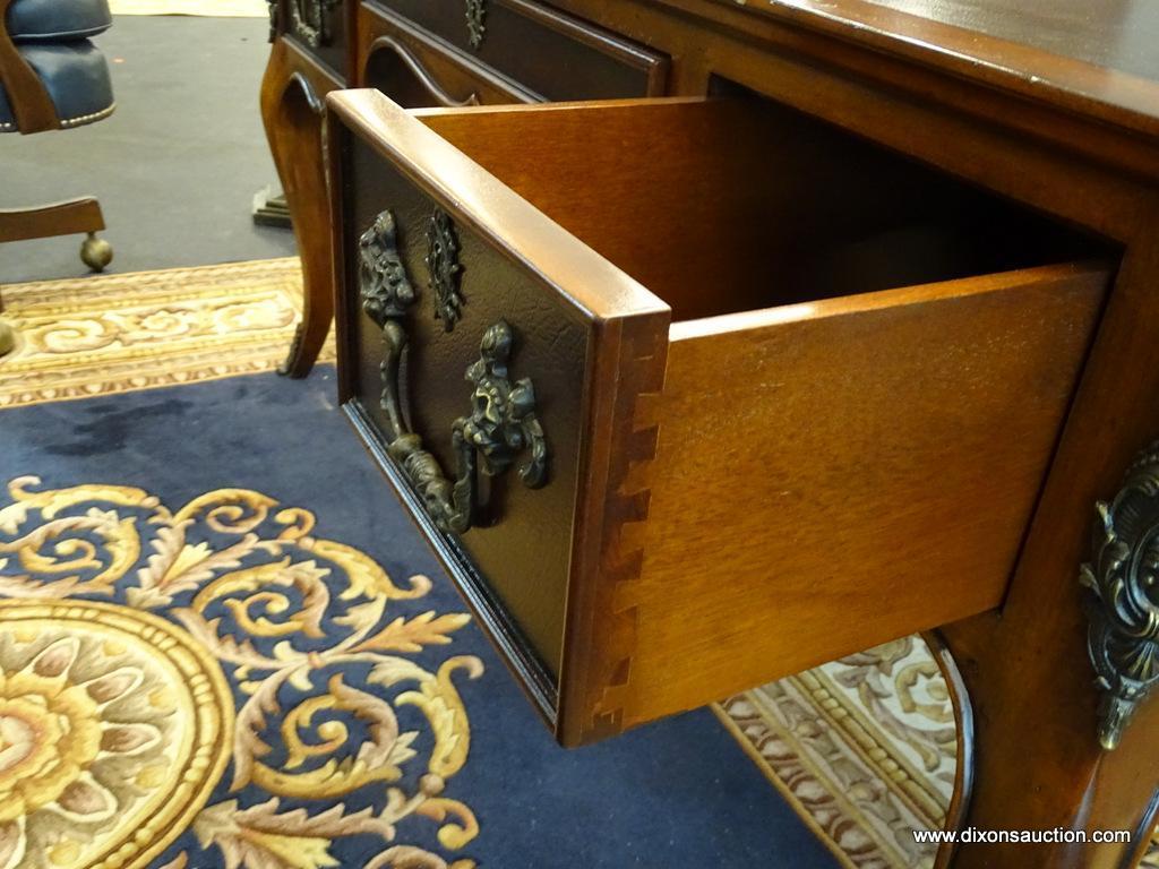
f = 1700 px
The dark leather drawer front at (446, 397) is how far from the camera, in centimetres?
74.3 centimeters
What's the depth to the brass drawer hardware at (490, 396), in centimetres?
66.0 centimeters
Next, the distance between the dark leather drawer front at (446, 397) and the brass drawer hardware at (490, 396). Give it in centimetres.
8.6 centimeters
